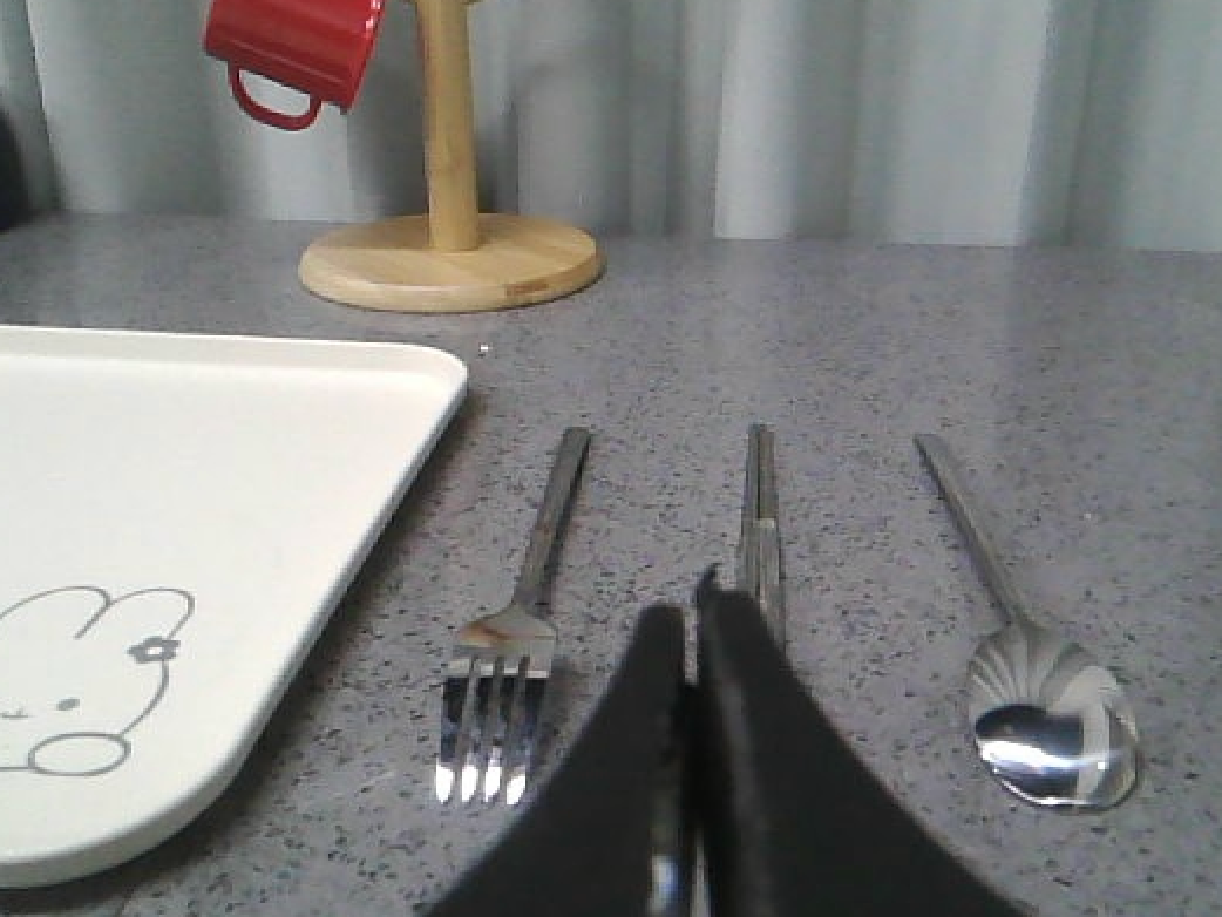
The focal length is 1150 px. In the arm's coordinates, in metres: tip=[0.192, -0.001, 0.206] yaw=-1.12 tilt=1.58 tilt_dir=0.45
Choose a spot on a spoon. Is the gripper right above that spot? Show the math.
Spoon: at (1051, 714)
Going straight down, the gripper lands: below the picture
Gap right in the picture ≈ 0.082 m
Gap up in the picture ≈ 0.123 m
Picture right, in the arm's axes = (cos(yaw), sin(yaw)) = (cos(-1.12), sin(-1.12)) = (0.436, -0.900)
Picture up, in the arm's axes = (-sin(yaw), cos(yaw)) = (0.900, 0.436)
Move = gap right × picture right + gap up × picture up = 0.082 × (0.436, -0.900) + 0.123 × (0.900, 0.436) = (0.146, -0.020) m
Target = tip + move = (0.192, -0.001) + (0.146, -0.020) = (0.338, -0.021) m
Distance to move = √(0.146² + (-0.020)²) = 0.147 m
Lined up (within 0.02 m)? 0.147 ≥ 0.02, so no
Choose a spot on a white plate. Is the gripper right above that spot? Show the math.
White plate: at (160, 503)
Going straight down, the gripper lands: below the picture
Gap right in the picture ≈ -0.160 m
Gap up in the picture ≈ 0.220 m
Picture right, in the arm's axes = (cos(yaw), sin(yaw)) = (cos(-1.12), sin(-1.12)) = (0.436, -0.900)
Picture up, in the arm's axes = (-sin(yaw), cos(yaw)) = (0.900, 0.436)
Move = gap right × picture right + gap up × picture up = -0.160 × (0.436, -0.900) + 0.220 × (0.900, 0.436) = (0.128, 0.240) m
Target = tip + move = (0.192, -0.001) + (0.128, 0.240) = (0.320, 0.239) m
Distance to move = √(0.128² + 0.240²) = 0.272 m
Lined up (within 0.02 m)? 0.272 ≥ 0.02, so no
